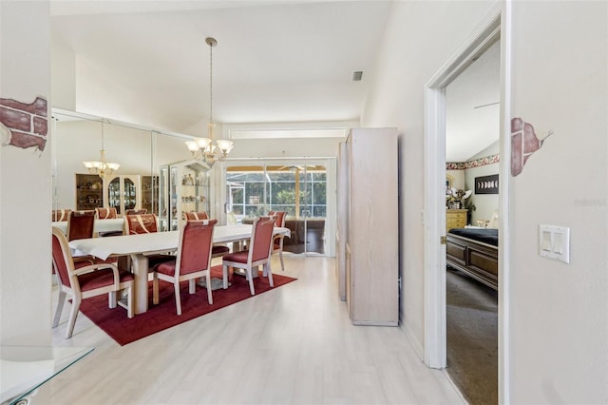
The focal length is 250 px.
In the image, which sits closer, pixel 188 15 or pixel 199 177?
pixel 188 15

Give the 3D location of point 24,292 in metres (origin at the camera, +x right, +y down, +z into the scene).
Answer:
(-1.07, 0.34, 0.97)

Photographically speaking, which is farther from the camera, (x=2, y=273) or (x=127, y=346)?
(x=127, y=346)

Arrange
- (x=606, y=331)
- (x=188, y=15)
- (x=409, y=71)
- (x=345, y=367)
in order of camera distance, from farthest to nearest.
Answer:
(x=188, y=15) → (x=409, y=71) → (x=345, y=367) → (x=606, y=331)

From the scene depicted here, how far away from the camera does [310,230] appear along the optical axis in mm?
5535

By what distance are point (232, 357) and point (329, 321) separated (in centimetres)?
98

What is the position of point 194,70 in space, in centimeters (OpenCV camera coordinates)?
(-172, -206, 399)

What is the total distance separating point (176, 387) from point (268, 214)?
384 centimetres

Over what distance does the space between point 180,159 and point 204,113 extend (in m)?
1.09

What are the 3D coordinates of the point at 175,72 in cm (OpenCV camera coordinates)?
(-205, -207, 406)

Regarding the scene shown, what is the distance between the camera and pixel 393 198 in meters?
2.36

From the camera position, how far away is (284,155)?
18.2 feet

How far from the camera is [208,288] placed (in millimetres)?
2844

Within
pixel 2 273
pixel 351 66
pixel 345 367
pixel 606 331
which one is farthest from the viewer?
pixel 351 66

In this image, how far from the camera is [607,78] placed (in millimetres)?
689

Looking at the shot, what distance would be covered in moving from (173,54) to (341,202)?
315cm

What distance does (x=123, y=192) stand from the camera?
4.80m

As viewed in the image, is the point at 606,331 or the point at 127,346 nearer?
the point at 606,331

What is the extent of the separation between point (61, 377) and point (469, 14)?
3.27 metres

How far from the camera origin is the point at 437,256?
176cm

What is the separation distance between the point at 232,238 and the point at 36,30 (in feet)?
8.36

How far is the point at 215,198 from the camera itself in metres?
5.61

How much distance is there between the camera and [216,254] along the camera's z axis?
11.9ft
